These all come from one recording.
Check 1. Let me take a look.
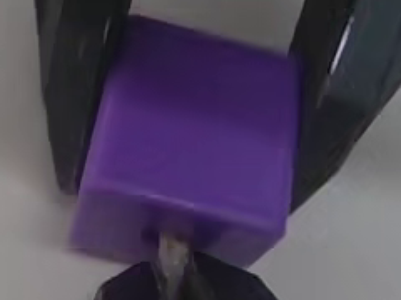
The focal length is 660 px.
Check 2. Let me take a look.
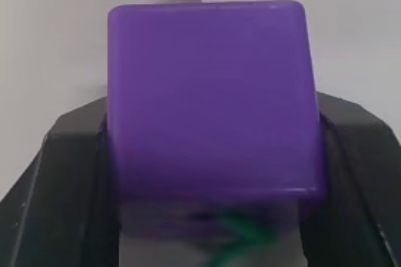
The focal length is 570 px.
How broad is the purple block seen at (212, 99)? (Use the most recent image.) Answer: 0.028 m
